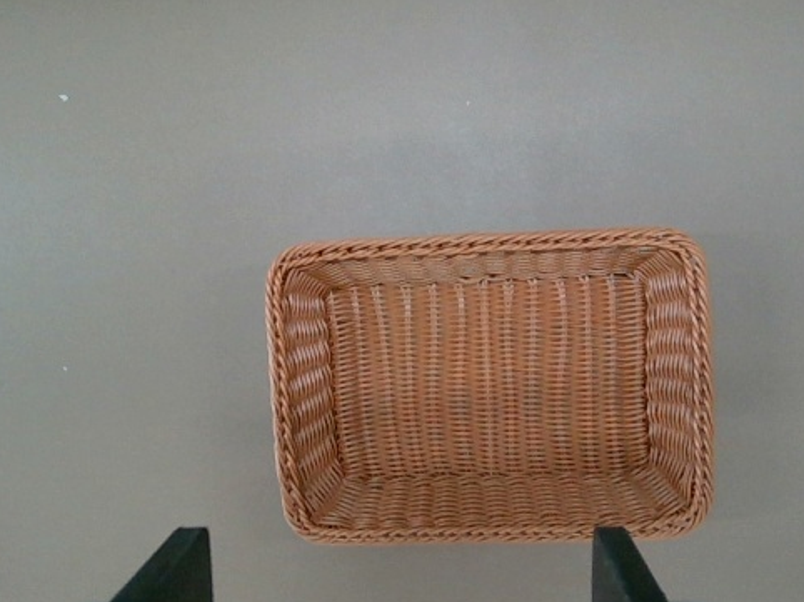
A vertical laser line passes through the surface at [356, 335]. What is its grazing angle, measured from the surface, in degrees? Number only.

90

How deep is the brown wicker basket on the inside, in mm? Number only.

63

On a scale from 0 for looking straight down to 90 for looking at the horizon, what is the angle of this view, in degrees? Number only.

8

